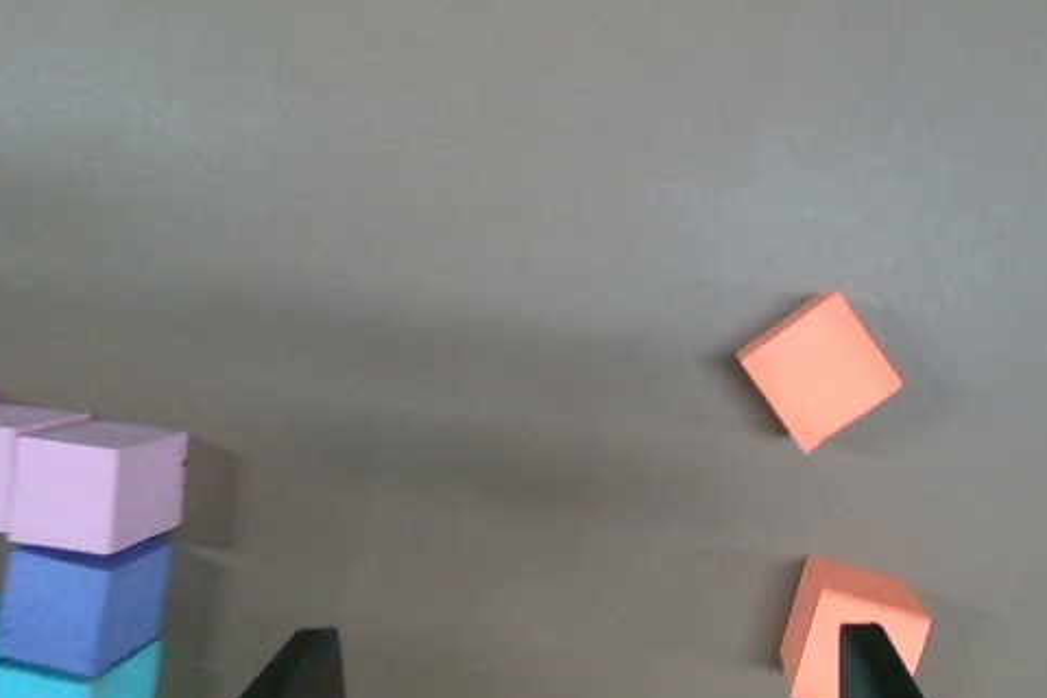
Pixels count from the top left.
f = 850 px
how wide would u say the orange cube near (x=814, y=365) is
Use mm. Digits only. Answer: 62
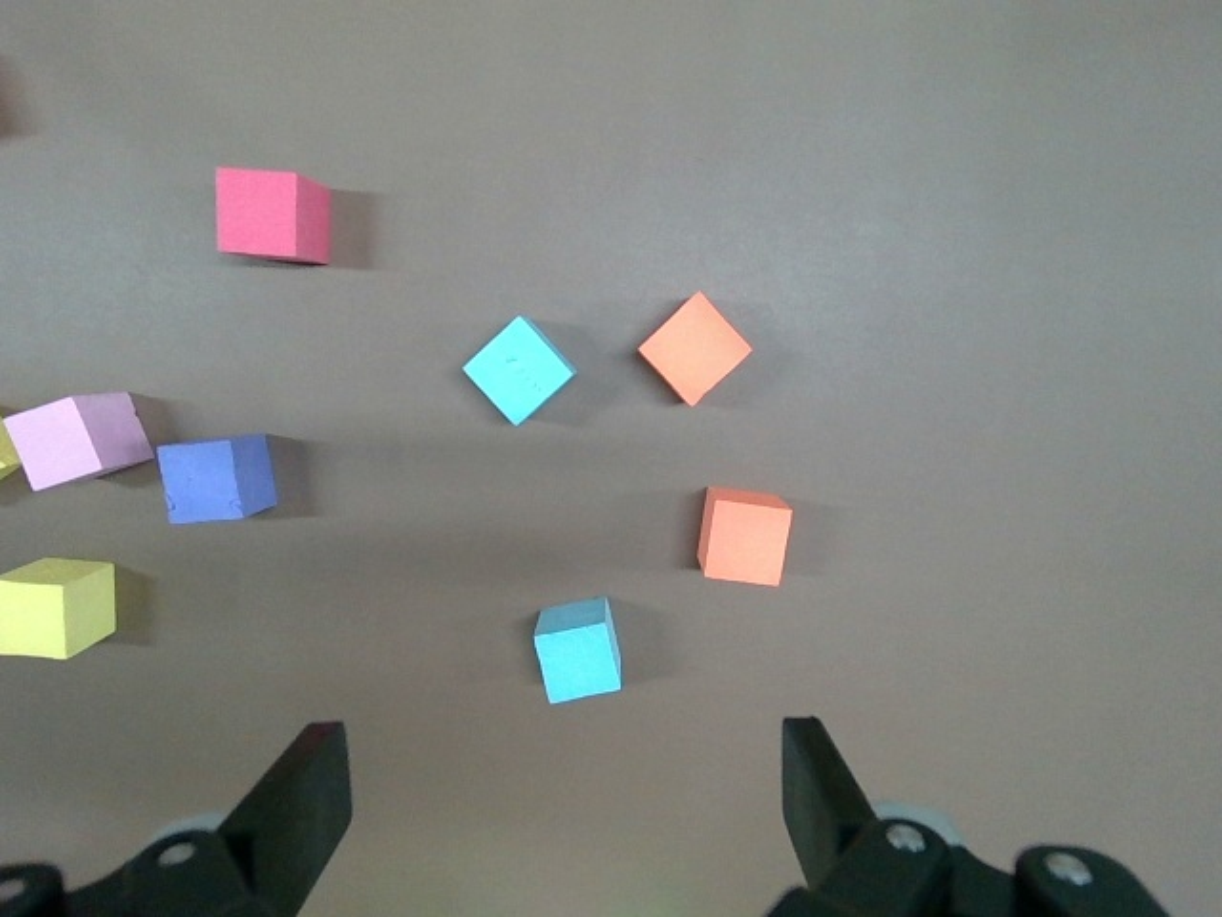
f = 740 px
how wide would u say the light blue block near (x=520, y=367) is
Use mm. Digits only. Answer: 60
